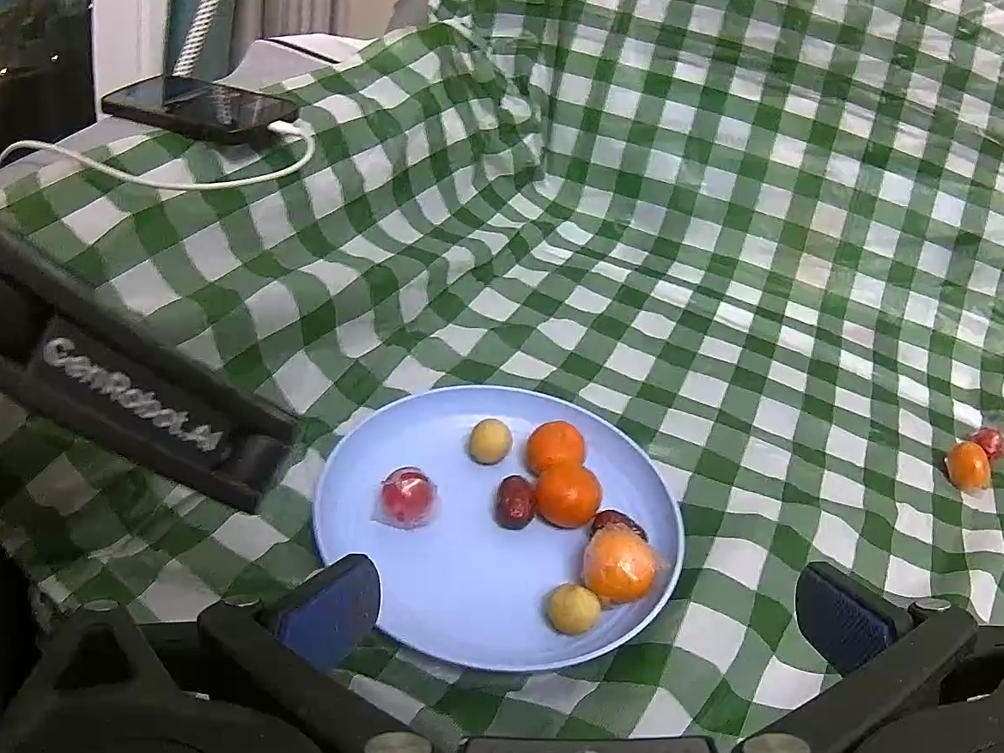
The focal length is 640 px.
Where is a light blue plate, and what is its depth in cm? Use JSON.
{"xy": [463, 587], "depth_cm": 32.0}
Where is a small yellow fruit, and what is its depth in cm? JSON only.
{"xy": [573, 610], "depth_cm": 30.1}
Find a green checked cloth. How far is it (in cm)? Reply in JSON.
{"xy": [777, 184], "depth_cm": 62.9}
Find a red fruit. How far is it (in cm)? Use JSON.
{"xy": [988, 436], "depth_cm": 47.9}
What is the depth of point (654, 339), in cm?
53.4
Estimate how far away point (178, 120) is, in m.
0.333
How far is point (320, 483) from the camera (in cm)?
31.9
